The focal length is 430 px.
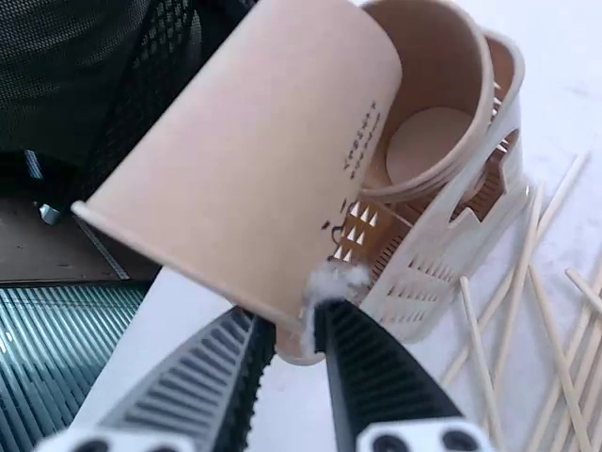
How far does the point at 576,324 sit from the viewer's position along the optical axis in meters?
0.252

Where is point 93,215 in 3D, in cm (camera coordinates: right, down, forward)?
(-4.3, -0.1, 9.2)

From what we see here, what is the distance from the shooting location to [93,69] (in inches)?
18.79

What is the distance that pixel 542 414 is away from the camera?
0.250 meters

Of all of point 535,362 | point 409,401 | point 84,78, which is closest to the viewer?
point 409,401

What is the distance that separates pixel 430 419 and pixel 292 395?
0.262m

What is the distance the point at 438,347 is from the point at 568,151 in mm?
147

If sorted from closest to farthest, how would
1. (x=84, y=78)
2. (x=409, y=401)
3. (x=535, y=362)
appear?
1. (x=409, y=401)
2. (x=535, y=362)
3. (x=84, y=78)

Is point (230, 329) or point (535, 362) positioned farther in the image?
point (535, 362)

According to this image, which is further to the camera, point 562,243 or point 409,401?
point 562,243

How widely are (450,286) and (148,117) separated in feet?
1.472

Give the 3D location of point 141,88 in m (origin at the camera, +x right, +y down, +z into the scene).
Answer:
(-0.186, -0.165, 0.533)

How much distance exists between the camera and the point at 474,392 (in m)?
0.272

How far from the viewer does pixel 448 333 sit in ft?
0.935

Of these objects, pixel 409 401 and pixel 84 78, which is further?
pixel 84 78

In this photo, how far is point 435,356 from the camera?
286mm

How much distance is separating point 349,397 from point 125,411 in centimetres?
4.7

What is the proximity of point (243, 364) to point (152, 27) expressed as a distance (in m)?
0.493

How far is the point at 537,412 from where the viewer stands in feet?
0.833

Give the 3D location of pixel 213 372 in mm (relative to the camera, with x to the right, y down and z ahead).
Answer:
(-18, 35, 99)

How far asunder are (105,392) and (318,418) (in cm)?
22.3

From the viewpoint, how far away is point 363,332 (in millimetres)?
114

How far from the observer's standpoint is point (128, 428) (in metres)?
0.085
